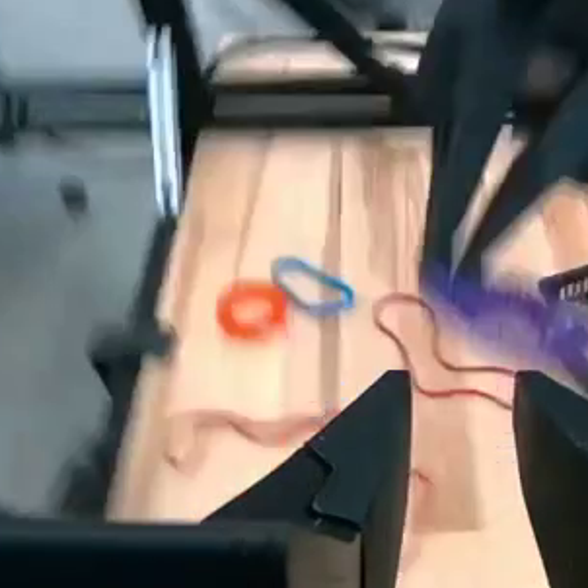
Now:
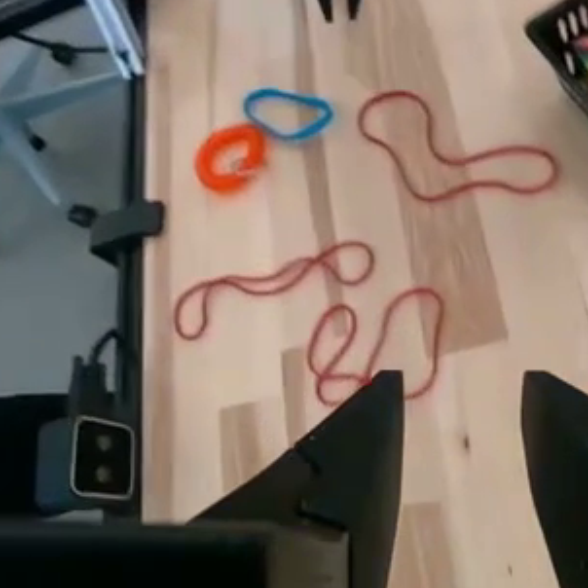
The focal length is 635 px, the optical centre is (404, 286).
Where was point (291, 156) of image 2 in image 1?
[307, 324]
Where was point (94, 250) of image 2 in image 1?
[93, 357]
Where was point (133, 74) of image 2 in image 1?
[168, 207]
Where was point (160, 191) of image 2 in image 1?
[175, 320]
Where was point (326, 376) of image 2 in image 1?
hidden
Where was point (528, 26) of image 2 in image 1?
[540, 282]
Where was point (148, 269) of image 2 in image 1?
[147, 389]
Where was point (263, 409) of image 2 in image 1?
hidden
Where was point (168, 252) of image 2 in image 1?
[172, 378]
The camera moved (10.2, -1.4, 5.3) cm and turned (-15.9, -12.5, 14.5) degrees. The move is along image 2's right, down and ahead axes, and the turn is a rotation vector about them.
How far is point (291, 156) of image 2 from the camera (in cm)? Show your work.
Match in image 1: (307, 324)
Lens distortion: small
With the camera's turn undone = (307, 324) rotated by (15.9, 12.5, -14.5) degrees = (435, 153)
Disparity in x = 435 - 291 = 144 px
Pixels from centre = 435 - 404 = 31 px
Depth = (focal length * move right - pixels from centre * move ahead) / disparity = (635 * 10.2 - 31 * 5.3) / 144 = (6477 - 164.3) / 144 = 6312.7 / 144 = 43.8 cm
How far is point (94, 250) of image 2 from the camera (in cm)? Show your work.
Match in image 1: (93, 357)
Lens distortion: small
With the camera's turn undone = (93, 357) rotated by (15.9, 12.5, -14.5) degrees = (255, 235)
Disparity in x = 255 - 94 = 161 px
Pixels from centre = 255 - 404 = -149 px
Depth = (focal length * move right - pixels from centre * move ahead) / disparity = (635 * 10.2 - (-149) * 5.3) / 161 = (6477 - (-789.7)) / 161 = 7266.7 / 161 = 45.1 cm
